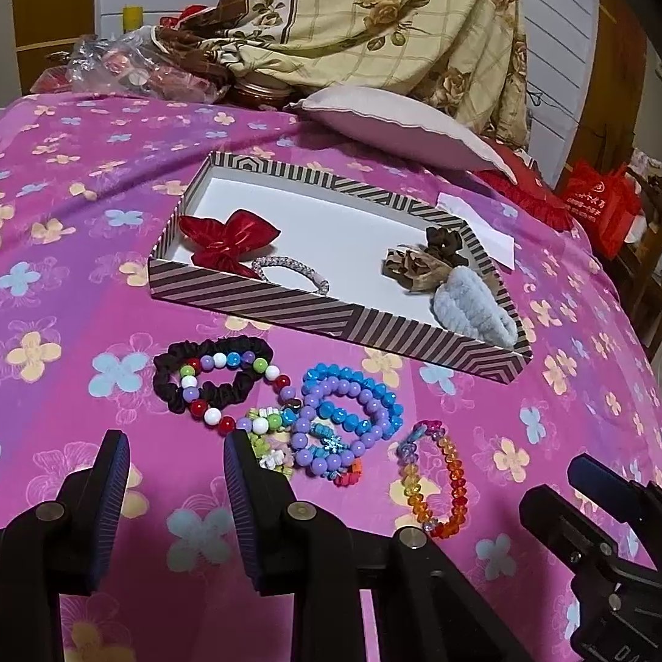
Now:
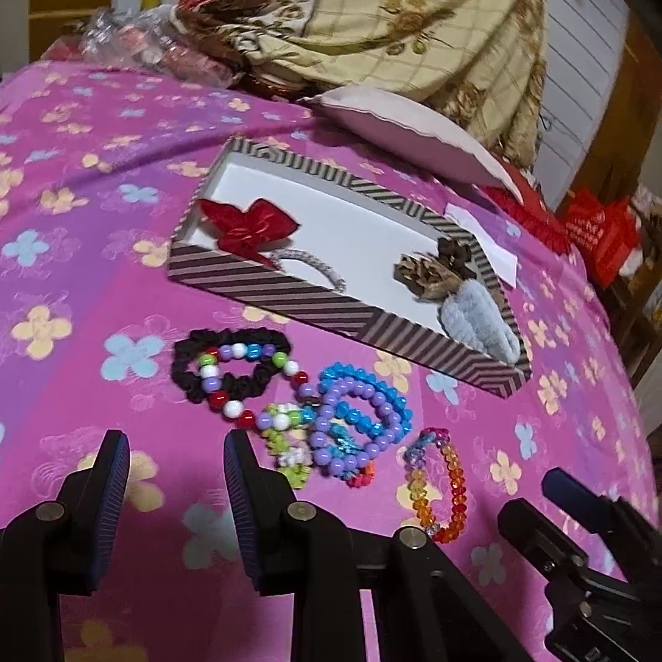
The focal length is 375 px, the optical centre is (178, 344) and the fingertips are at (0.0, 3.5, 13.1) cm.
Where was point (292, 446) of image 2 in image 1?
[273, 449]
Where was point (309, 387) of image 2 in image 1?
[291, 390]
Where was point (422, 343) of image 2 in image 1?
[410, 335]
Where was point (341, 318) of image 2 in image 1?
[325, 318]
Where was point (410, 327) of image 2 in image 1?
[394, 320]
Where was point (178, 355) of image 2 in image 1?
[159, 369]
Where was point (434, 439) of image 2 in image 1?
[426, 432]
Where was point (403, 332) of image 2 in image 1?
[388, 326]
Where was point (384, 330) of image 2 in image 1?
[369, 326]
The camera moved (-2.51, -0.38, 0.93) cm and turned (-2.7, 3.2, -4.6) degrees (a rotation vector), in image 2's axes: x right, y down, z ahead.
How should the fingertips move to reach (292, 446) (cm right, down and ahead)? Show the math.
Same point in image 1: (273, 449)
Lens distortion: small
Corrected for the turn = (273, 449) rotated by (2.7, -3.2, 4.6) degrees = (242, 435)
Disparity in x = 242 - 292 = -50 px
Pixels from centre = 242 - 178 = 64 px
Depth = (focal length * move right - pixels from centre * move ahead) / disparity = (375 * (-2.51) - 64 * 0.93) / (-50) = (-941.25 - 59.52) / (-50) = -1000.77 / (-50) = 20.0 cm
Right of the camera: about 6.5 cm
Down from the camera: about 5.8 cm
From the fingertips = (right, down, depth) - fingertips = (6.5, 5.8, 20.0) - (0.0, 3.5, 13.1) = (6.5, 2.3, 6.9) cm
If I closed now, would that point be between the fingertips? no
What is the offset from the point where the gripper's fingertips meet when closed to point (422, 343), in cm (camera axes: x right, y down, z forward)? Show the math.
Same point in image 1: (410, 335)
Lens distortion: too large to triangulate
Depth: about 23.5 cm
Right of the camera: about 18.1 cm
Down from the camera: about -0.1 cm
From the fingertips = (right, down, depth) - fingertips = (18.1, -0.1, 23.5) - (0.0, 3.5, 13.1) = (18.1, -3.6, 10.4) cm
If I closed now, would that point be between the fingertips? no
